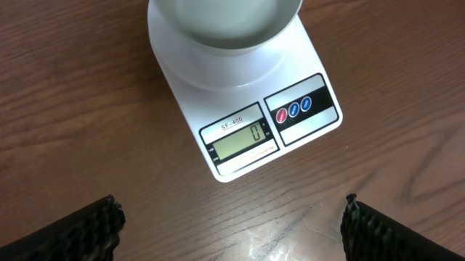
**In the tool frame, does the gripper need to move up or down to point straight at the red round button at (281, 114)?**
down

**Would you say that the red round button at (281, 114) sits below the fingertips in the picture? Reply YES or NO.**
NO

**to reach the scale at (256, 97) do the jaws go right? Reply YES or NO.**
YES

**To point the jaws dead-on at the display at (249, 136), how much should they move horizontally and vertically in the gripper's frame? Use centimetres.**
right by 1.6 centimetres, down by 3.9 centimetres

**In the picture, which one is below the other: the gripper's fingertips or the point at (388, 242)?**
the point at (388, 242)

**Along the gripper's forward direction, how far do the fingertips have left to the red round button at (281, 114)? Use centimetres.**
~15.5 centimetres

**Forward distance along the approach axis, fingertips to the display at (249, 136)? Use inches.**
~5.6 inches

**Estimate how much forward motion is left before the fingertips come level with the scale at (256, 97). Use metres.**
~0.159 metres

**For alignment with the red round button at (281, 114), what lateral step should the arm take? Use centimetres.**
right by 4.9 centimetres

